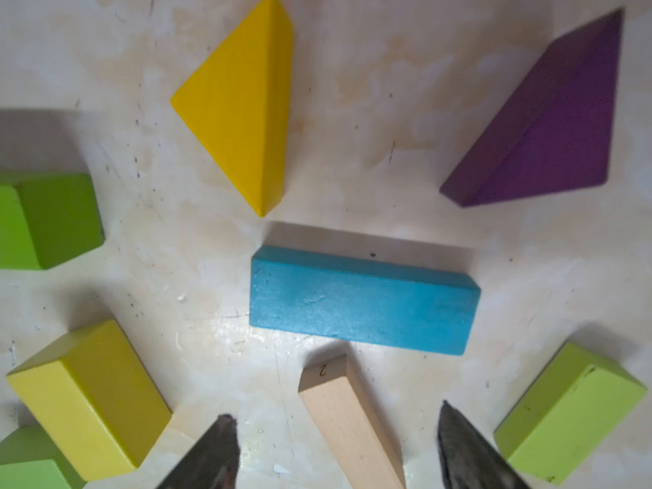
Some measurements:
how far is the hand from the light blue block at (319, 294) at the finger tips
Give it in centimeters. 4.6 cm
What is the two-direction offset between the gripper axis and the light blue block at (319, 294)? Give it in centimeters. left by 0.9 cm and up by 2.1 cm
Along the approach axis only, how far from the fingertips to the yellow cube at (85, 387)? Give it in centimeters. 2.8 cm
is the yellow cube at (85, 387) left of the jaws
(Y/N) Y
